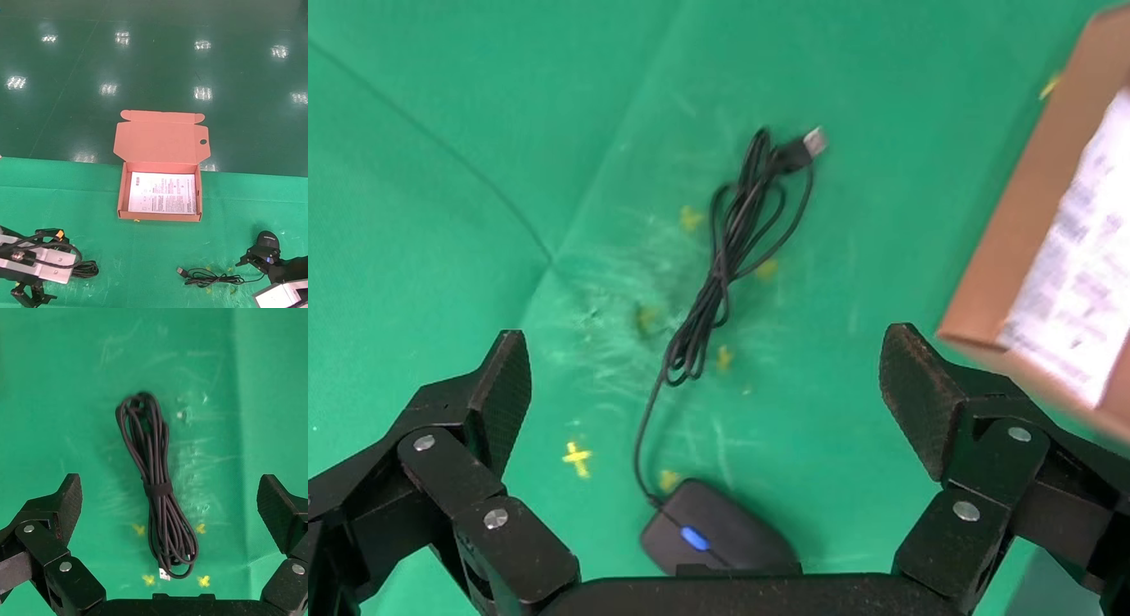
Question: Compare the point at column 960, row 552 with the point at column 676, row 148: which one is closer to the camera?
Answer: the point at column 960, row 552

Question: Find the distance between the point at column 429, row 235 and the camera. Use centimeters.
Answer: 26.0 cm

Question: Which of the mouse at column 716, row 540 and the point at column 503, row 234 is at the greater distance from the camera?
Answer: the mouse at column 716, row 540

Question: Give me the depth of the point at column 769, row 47. Use centimeters.
Answer: 31.6 cm

Question: Find the distance between the point at column 674, row 55 and the mouse at column 716, row 540. Use centimeters.
Answer: 27.6 cm

Question: How far is the point at column 674, row 55 from me, looking through this camera in centimeters?
Answer: 29.5 cm

Question: From this vantage point, how far off is the point at column 696, row 456 in centimeters?
Answer: 33.8 cm

